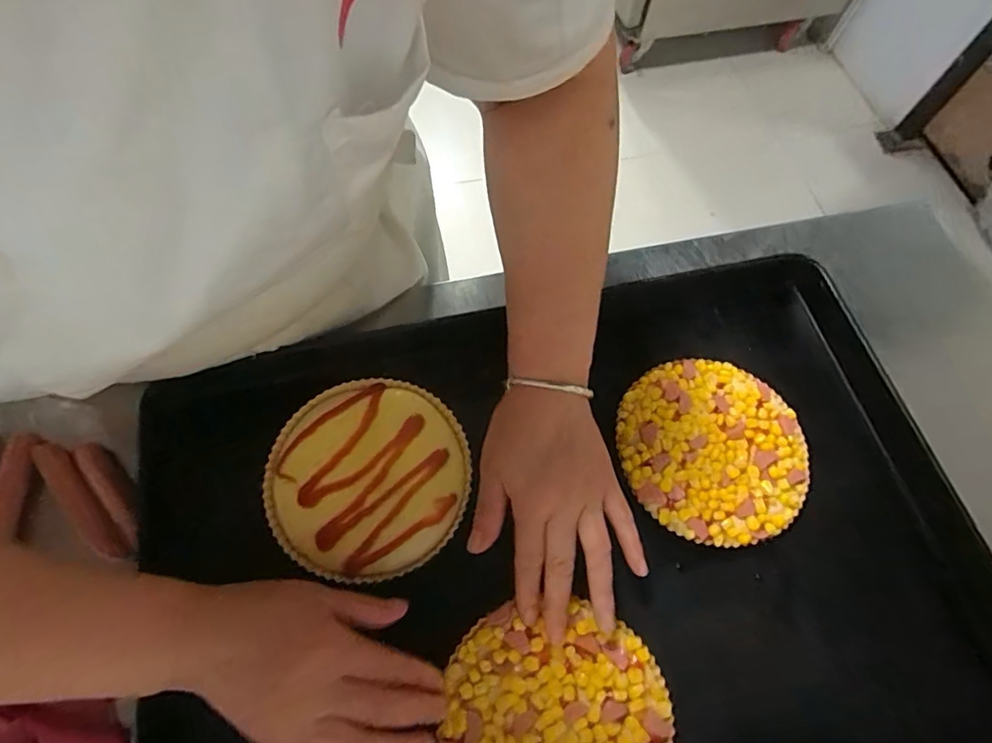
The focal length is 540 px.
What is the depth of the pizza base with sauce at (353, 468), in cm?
40.8
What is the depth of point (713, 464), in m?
0.418
